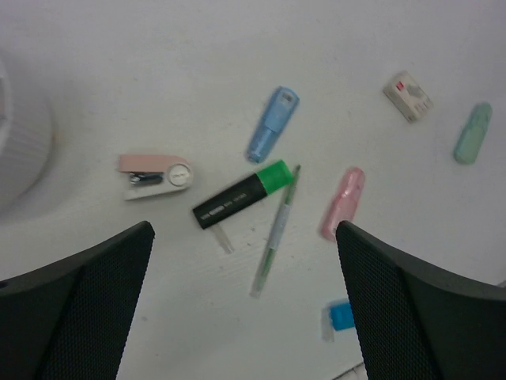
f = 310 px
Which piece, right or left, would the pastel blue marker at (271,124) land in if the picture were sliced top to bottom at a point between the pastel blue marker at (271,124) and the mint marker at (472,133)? left
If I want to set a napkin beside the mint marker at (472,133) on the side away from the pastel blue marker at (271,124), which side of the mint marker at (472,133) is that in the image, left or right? right
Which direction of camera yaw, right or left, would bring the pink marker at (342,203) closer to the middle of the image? right
